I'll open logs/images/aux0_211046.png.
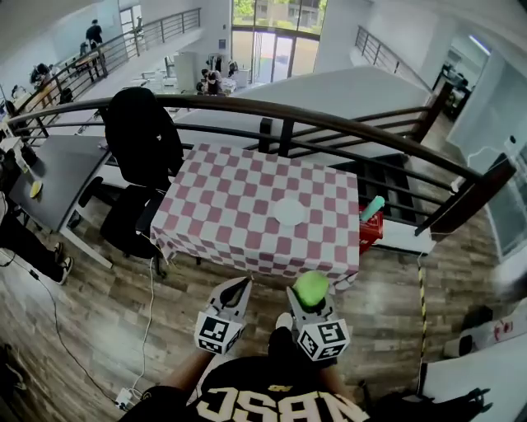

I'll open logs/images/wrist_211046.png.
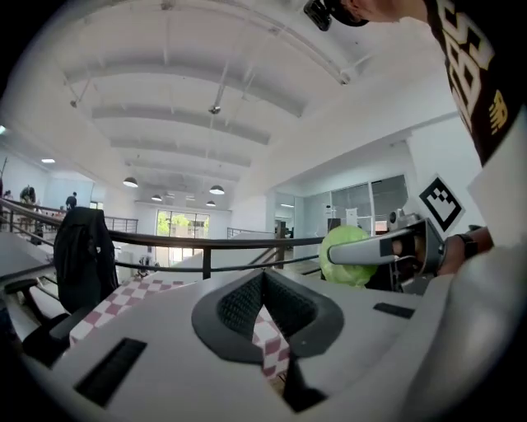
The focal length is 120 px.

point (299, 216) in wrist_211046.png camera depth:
482 cm.
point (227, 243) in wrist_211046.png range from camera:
91 cm.
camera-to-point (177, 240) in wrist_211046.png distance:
75 cm.
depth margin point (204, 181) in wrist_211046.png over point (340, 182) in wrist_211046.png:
256 cm.
